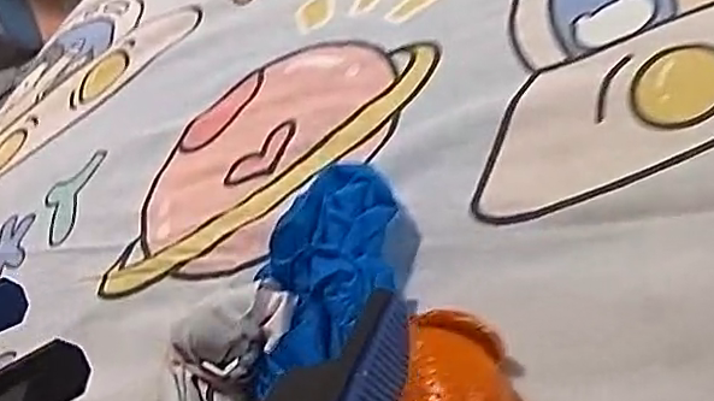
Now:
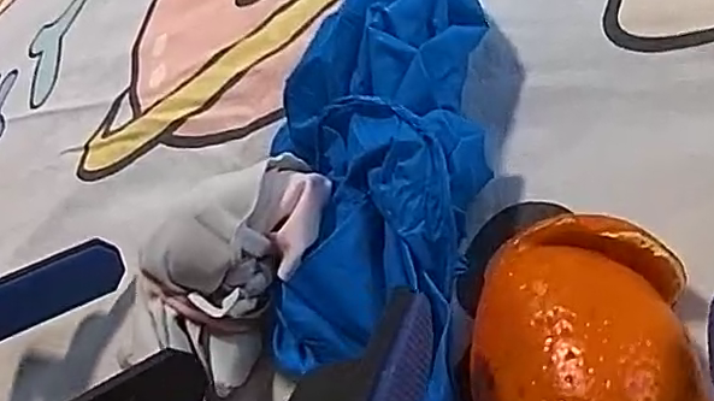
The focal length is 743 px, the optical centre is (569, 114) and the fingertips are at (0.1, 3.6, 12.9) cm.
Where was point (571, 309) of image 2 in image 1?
[436, 358]
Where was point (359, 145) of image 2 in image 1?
[317, 274]
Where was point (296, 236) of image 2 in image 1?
[276, 328]
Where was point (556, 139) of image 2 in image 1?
[438, 277]
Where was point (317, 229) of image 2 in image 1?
[289, 324]
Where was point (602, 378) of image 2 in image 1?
[455, 400]
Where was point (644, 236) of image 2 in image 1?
[483, 323]
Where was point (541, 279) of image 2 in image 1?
[421, 343]
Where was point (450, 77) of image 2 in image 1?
[375, 237]
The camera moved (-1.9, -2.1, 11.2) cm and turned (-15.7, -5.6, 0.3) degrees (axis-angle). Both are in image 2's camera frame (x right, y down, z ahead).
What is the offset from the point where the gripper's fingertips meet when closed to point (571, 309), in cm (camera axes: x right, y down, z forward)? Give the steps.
Match in image 1: (436, 358)
Lens distortion: too large to triangulate
Depth ≈ 12.4 cm
Right of the camera = (x - centre x) × depth / focal length = (571 - 569) × 12.4 / 743 = 0.0 cm
Down from the camera = (y - centre y) × depth / focal length = (309 - 114) × 12.4 / 743 = 3.3 cm
From the fingertips = (right, down, depth) - fingertips = (0.0, 3.3, 12.4) - (0.1, 3.6, 12.9) = (-0.1, -0.3, -0.5) cm
Is that point where the fingertips would close? yes
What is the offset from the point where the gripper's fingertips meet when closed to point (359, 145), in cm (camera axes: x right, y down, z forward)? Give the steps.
Match in image 1: (317, 274)
Lens distortion: too large to triangulate
Depth ≈ 16.3 cm
Right of the camera ≈ -4.8 cm
Down from the camera ≈ 0.7 cm
From the fingertips = (right, down, depth) - fingertips = (-4.8, 0.7, 16.3) - (0.1, 3.6, 12.9) = (-4.9, -2.9, 3.4) cm
Is that point where the fingertips would close? no
